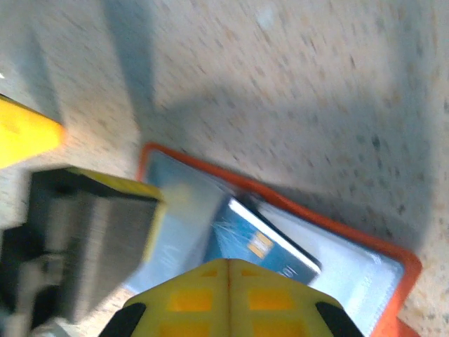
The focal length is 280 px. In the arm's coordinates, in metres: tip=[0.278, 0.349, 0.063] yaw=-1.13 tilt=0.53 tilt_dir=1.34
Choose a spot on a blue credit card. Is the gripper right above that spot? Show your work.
Blue credit card: at (242, 234)
Spot straight below the gripper: (265, 232)
Offset right in the picture ≈ -0.011 m
Offset up in the picture ≈ -0.002 m
Picture right, in the arm's axes = (cos(yaw), sin(yaw)) = (cos(-1.13), sin(-1.13)) = (0.427, -0.904)
Picture up, in the arm's axes = (-sin(yaw), cos(yaw)) = (0.904, 0.427)
Move = offset right · picture right + offset up · picture up = -0.011 · (0.427, -0.904) + (-0.002) · (0.904, 0.427) = (-0.007, 0.009) m
Goal = tip + move = (0.278, 0.349) + (-0.007, 0.009) = (0.271, 0.358) m
Length of the move = √((-0.007)² + 0.009²) = 0.011 m
Lined up (within 0.02 m)? 0.011 < 0.02, so yes
